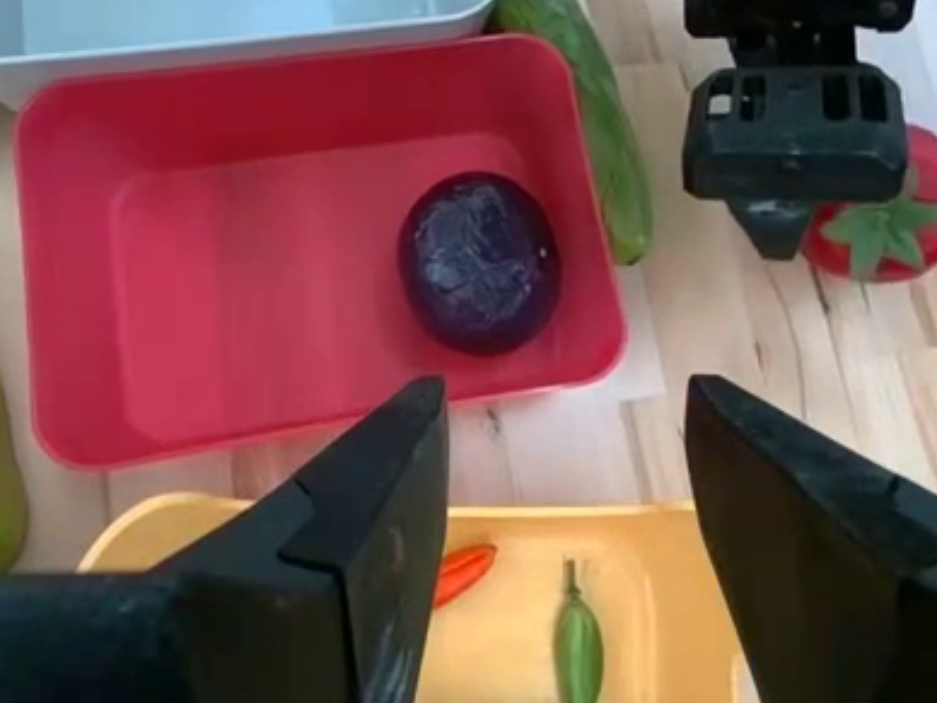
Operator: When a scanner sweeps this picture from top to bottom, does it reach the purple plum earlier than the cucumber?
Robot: no
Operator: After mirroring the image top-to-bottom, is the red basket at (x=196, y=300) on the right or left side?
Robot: left
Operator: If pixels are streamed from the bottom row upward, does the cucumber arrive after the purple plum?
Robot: yes
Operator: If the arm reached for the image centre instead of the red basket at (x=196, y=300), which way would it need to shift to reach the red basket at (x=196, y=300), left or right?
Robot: left
